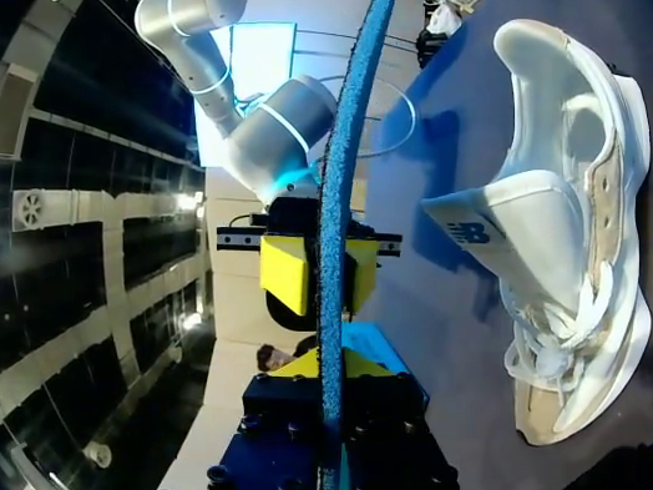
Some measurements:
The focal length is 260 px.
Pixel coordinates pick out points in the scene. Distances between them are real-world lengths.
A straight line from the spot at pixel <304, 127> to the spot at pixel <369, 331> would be 0.53 m long.
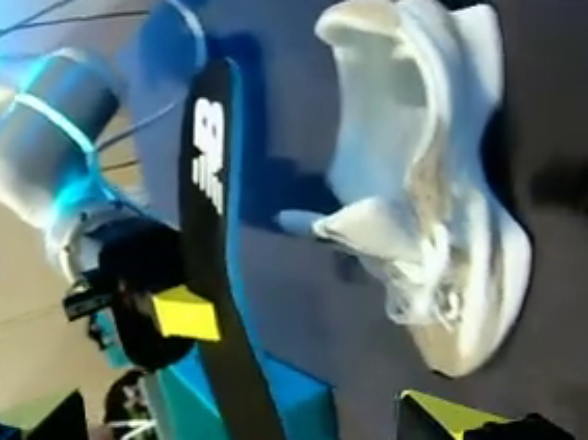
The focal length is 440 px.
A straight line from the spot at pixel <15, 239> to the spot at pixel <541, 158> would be 2.36 m long.
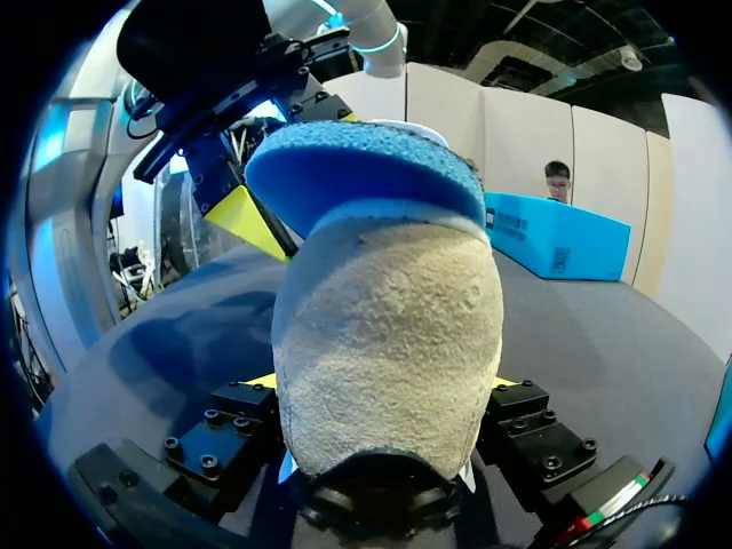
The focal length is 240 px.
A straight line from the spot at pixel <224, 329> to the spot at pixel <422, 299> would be 0.23 m long.
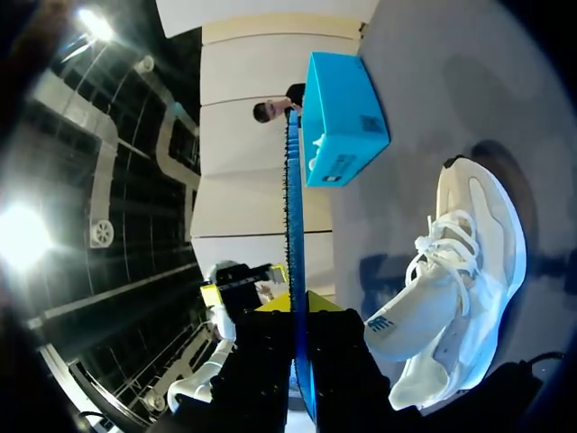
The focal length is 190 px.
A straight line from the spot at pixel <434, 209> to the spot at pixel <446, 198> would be 0.11 m long.
